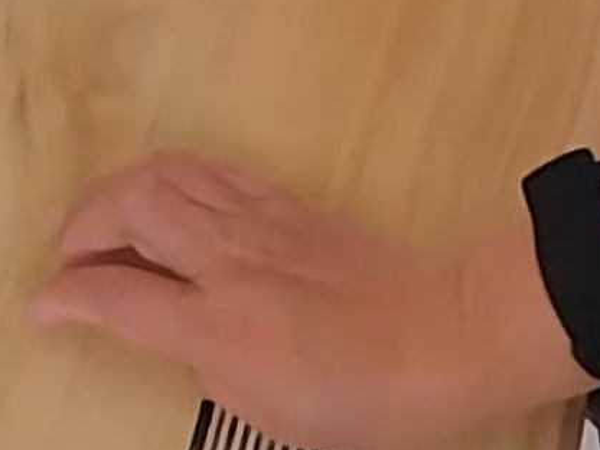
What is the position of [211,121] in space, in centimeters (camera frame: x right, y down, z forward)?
(-3.2, -3.7, 40.0)

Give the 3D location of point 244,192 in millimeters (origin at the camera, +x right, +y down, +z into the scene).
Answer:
(-18, -10, 353)

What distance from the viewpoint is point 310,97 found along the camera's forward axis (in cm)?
40.5

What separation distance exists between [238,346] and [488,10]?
0.174 m

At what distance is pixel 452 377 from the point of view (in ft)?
1.041

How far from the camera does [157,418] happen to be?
1.145 feet

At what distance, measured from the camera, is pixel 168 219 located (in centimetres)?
33.0

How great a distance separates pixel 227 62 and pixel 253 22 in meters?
0.020

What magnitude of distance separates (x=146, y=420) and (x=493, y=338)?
0.113 m

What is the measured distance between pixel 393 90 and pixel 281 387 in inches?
5.06

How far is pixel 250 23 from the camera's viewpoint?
0.421 m

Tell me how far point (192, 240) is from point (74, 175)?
0.077 metres

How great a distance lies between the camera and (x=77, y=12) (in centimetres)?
41.9

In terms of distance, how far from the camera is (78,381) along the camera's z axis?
0.352 m

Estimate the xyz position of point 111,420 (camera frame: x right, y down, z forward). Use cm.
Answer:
(-6.0, 6.2, 34.9)

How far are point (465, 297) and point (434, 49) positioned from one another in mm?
125

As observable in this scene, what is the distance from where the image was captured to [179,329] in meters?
0.322

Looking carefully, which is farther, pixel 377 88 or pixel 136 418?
pixel 377 88

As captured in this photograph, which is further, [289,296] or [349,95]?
[349,95]

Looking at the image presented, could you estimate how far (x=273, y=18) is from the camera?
0.422 metres

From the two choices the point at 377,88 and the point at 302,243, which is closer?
the point at 302,243
